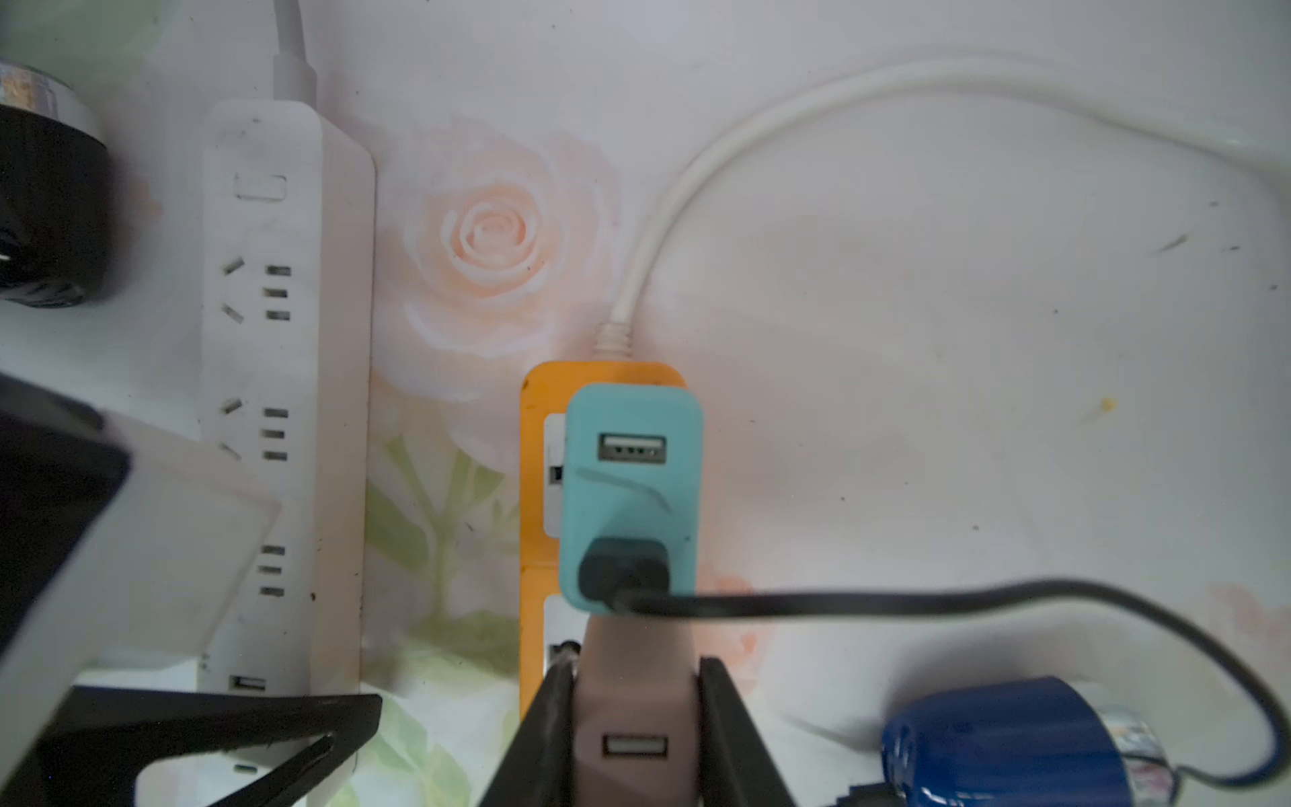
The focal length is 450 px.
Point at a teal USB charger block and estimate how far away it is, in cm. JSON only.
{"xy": [634, 427], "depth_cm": 9.9}
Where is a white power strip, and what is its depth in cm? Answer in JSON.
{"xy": [289, 177], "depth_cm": 14.1}
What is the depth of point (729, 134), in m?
0.15
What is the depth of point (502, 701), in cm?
17.1
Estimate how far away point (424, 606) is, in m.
0.17
